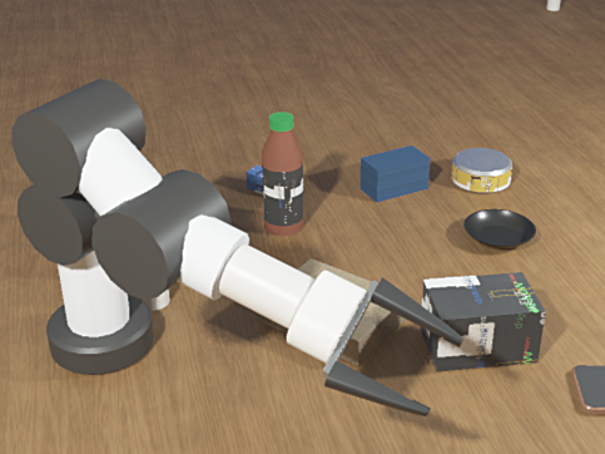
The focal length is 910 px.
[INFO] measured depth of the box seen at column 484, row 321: 0.94 meters.
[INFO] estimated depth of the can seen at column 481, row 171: 1.28 meters.
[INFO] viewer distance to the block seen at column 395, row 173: 1.27 meters.
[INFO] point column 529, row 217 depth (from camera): 1.24 meters.
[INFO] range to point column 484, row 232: 1.20 meters.
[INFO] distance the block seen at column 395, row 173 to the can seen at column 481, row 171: 0.12 meters.
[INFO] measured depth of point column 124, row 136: 0.86 meters.
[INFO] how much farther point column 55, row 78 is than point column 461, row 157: 0.37 meters.
